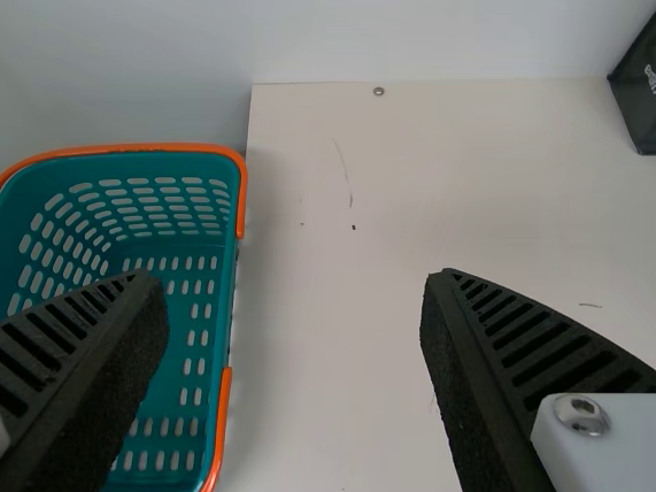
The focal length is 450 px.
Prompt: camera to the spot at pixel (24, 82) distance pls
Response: 590 mm

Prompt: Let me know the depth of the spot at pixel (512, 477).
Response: 66 mm

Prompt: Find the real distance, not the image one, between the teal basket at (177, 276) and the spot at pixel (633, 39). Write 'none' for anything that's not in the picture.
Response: 643 mm

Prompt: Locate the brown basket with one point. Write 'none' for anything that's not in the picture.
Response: none

